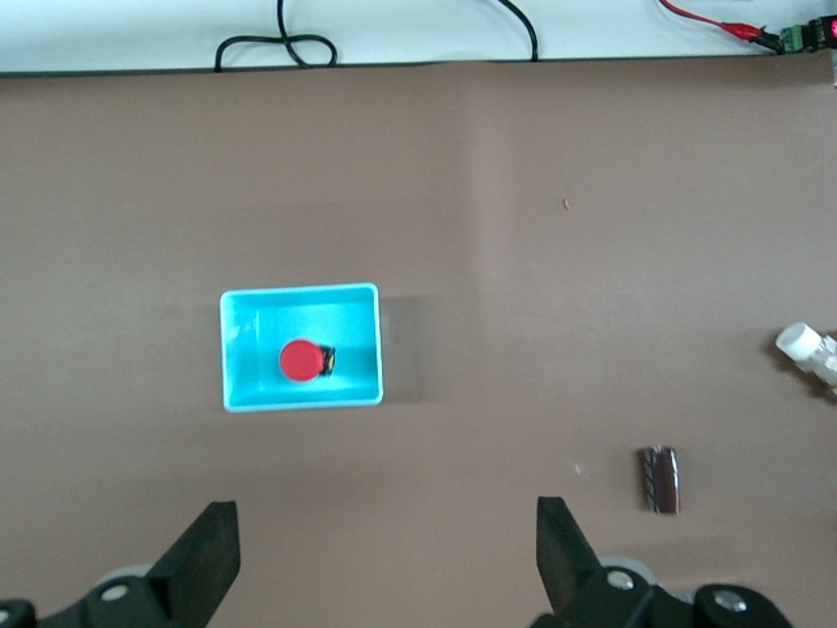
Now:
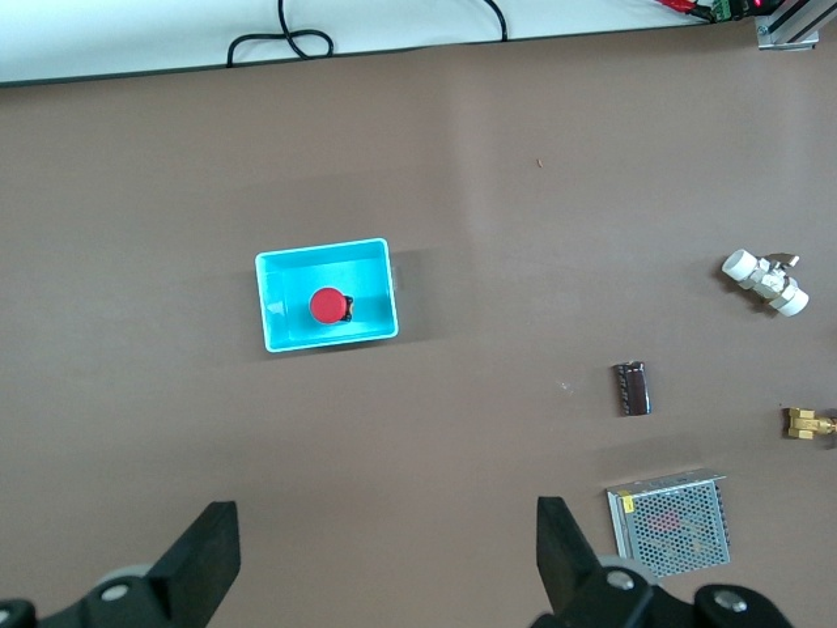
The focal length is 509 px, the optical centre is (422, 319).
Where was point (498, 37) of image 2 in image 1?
[528, 55]
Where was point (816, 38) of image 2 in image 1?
out of view
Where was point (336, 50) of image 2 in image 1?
[340, 59]
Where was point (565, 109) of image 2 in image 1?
[600, 143]
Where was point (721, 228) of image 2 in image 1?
[777, 295]
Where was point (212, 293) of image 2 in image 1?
[175, 330]
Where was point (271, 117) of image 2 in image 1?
[259, 131]
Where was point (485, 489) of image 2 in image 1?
[476, 586]
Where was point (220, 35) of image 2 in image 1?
[209, 35]
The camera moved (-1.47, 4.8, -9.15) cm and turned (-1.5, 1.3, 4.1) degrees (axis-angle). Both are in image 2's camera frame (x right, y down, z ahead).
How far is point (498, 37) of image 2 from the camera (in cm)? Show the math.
In image 1: (528, 55)
Lens distortion: small
Without the rotation = (528, 55) rotated by (1.5, -1.3, -4.1) degrees = (498, 32)
Disparity in y = 32 - 37 = -5 px, too small to triangulate
Depth by eye ≈ 62.9 cm
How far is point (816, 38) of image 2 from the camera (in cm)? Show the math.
In image 1: out of view, so can't triangulate
Depth by eye ≈ 62.8 cm
